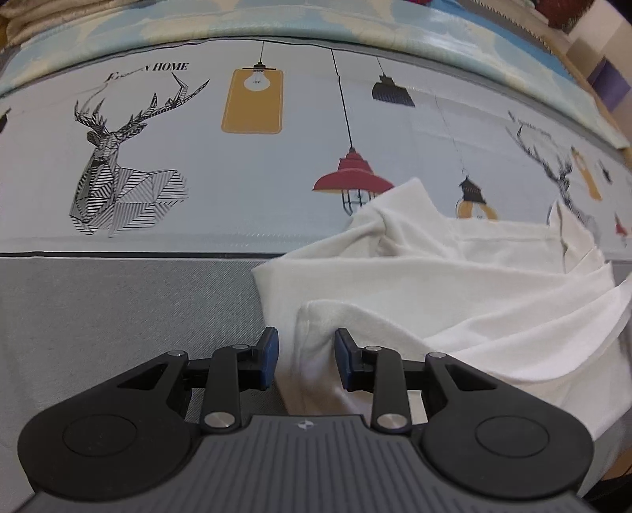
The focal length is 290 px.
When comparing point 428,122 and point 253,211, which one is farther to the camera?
point 428,122

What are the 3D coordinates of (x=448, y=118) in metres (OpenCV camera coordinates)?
(0.183, -0.190, 0.316)

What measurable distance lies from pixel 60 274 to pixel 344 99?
0.34 m

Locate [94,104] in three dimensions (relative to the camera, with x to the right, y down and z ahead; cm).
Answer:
(-26.6, -20.0, 25.2)

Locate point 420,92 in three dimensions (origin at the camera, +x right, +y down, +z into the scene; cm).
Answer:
(15.3, -23.4, 32.7)

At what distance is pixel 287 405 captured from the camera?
17.4 cm

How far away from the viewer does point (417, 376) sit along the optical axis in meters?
0.09

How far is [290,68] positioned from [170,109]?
0.503 ft

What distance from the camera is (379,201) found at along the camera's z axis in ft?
0.75

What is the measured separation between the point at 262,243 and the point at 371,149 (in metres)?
0.15

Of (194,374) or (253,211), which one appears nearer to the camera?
(194,374)

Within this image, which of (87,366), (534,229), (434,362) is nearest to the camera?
(434,362)

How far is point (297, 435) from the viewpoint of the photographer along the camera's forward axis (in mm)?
56

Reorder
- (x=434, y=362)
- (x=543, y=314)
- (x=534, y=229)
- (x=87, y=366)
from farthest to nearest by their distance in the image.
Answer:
(x=534, y=229)
(x=543, y=314)
(x=87, y=366)
(x=434, y=362)

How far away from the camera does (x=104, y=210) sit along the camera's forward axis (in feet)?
0.71

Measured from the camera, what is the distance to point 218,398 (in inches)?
2.71

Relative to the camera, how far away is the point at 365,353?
107mm

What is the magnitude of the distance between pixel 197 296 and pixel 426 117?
325 mm

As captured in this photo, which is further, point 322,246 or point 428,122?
point 428,122

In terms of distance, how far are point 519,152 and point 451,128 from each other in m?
0.13

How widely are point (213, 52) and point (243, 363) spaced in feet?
1.27

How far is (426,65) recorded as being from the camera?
0.36 metres

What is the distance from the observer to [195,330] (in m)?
0.20
